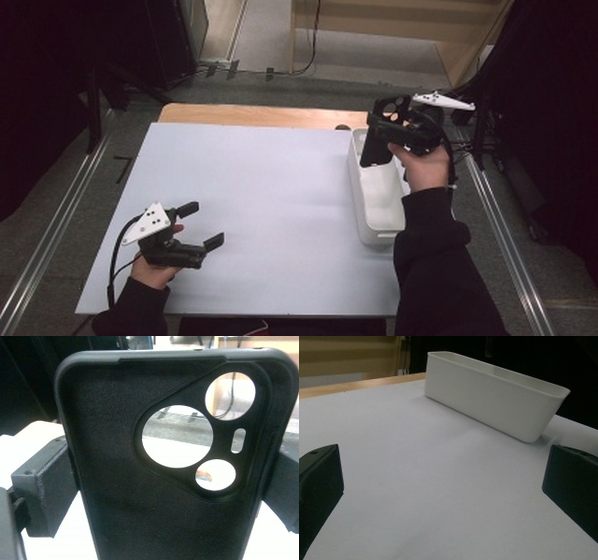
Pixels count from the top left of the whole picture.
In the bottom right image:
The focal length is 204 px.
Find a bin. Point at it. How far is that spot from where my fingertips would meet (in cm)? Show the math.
Where the fingertips would meet: pixel (438, 452), depth: about 11.2 cm
Bin: pixel (498, 406), depth: about 37.4 cm
Forward = object depth - fingertip depth = 37.4 - 11.2 = 26.2 cm
Right of the fingertips: about 13.2 cm
Down from the fingertips: about -7.9 cm
Total distance = sqrt(forward^2 + right^2 + down^2) = sqrt(26.2^2 + 13.2^2 + (-7.9)^2) = 30.4 cm
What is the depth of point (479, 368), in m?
0.452
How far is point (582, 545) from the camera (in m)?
0.210
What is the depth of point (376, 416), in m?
0.366
